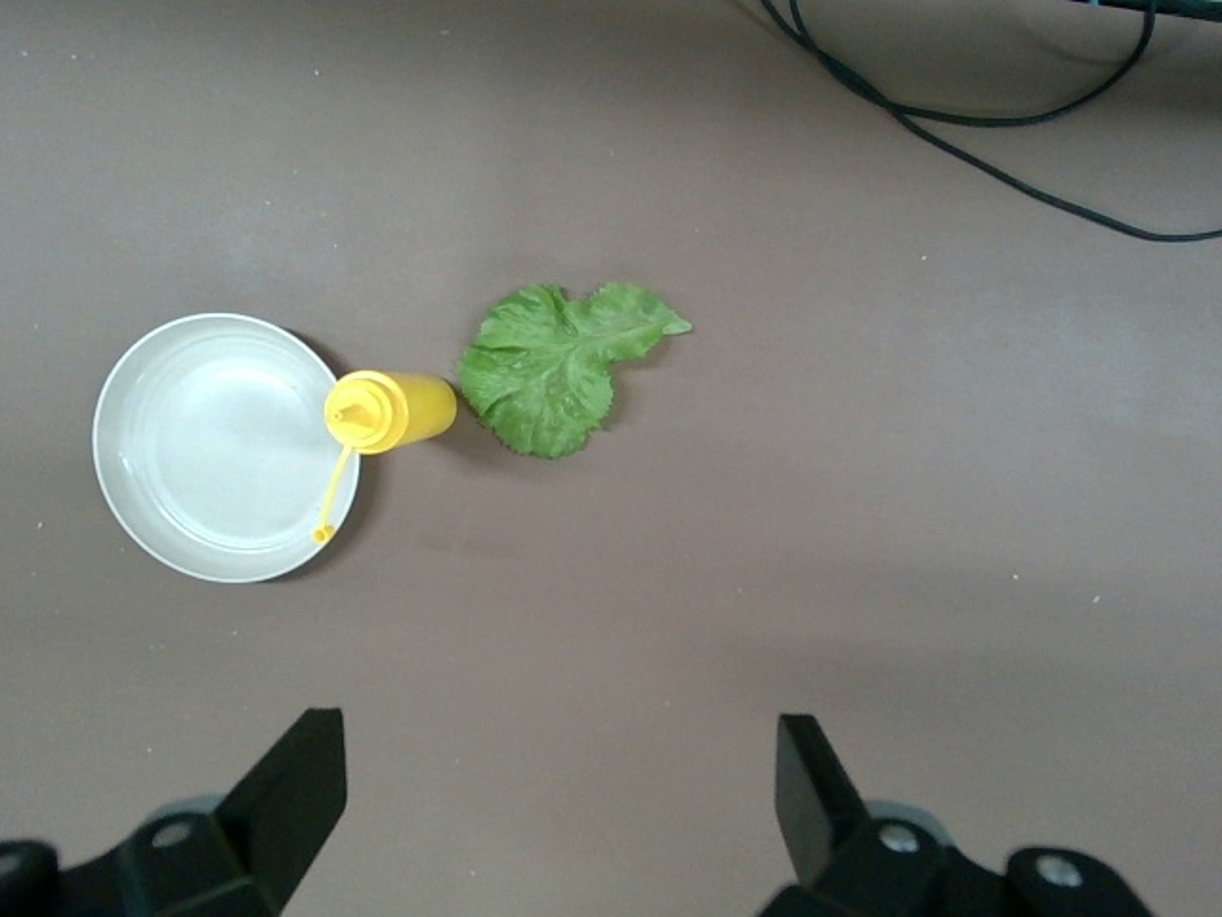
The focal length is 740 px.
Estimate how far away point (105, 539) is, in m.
0.575
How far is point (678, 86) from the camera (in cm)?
53.0
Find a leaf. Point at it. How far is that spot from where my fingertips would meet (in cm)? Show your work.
Where the fingertips would meet: at (567, 730), depth ~ 16.4 cm
Leaf: at (545, 348), depth ~ 53.5 cm
Forward = object depth - fingertip depth = 53.5 - 16.4 = 37.1 cm
Right of the fingertips ~ -4.0 cm
Down from the fingertips ~ -14.1 cm
Distance = sqrt(forward**2 + right**2 + down**2) = sqrt(37.1**2 + (-4.0)**2 + (-14.1)**2) = 39.9 cm
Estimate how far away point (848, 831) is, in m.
0.111
